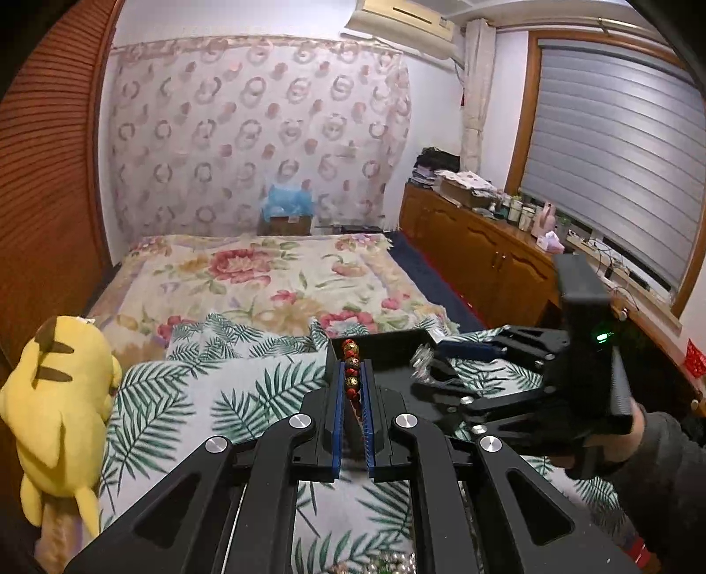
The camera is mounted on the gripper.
Operator: Judge whether pixel column 354, row 110 lies more than 3m away from the camera.
[A] Yes
[B] No
Robot: [B]
Operator: Seen from the camera, which is farther off, pixel column 419, row 163 or pixel column 285, row 128?
[A] pixel column 285, row 128
[B] pixel column 419, row 163
Robot: [B]
Operator: depth from camera for pixel column 200, row 337
[A] 0.3m
[B] 1.3m
[C] 0.6m
Robot: [C]
